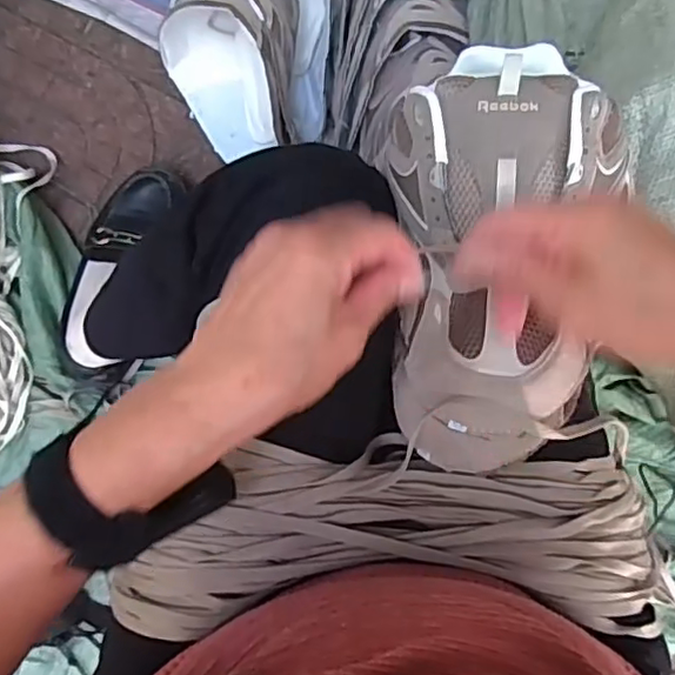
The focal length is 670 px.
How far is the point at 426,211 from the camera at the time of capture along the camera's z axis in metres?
0.402

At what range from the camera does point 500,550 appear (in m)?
0.390

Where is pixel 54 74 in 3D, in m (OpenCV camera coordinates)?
(-0.338, -0.316, 0.809)

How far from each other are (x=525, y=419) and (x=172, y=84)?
0.614m

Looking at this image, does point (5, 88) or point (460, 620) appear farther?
point (5, 88)

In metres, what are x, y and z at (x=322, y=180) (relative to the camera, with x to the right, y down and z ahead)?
(-0.009, -0.098, 0.417)

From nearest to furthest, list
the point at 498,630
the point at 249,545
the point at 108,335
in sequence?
the point at 498,630, the point at 249,545, the point at 108,335

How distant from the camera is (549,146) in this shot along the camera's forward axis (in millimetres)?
379

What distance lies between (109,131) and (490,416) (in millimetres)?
632

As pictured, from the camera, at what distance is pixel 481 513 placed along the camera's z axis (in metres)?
0.401

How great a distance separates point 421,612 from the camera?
0.325 meters

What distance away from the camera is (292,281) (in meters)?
0.280

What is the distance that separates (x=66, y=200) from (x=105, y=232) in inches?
3.66

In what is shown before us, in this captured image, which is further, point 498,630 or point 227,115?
point 227,115

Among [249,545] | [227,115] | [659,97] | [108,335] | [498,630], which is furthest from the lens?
[227,115]

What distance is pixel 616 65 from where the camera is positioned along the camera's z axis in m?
0.483

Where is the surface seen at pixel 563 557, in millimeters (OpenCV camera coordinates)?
(130, 126, 388)

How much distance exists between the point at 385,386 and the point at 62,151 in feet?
1.861

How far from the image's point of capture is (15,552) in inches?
10.42

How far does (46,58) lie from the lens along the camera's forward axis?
807 millimetres

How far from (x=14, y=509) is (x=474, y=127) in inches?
11.80

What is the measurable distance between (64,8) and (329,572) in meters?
0.737

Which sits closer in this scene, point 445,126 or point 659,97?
point 445,126
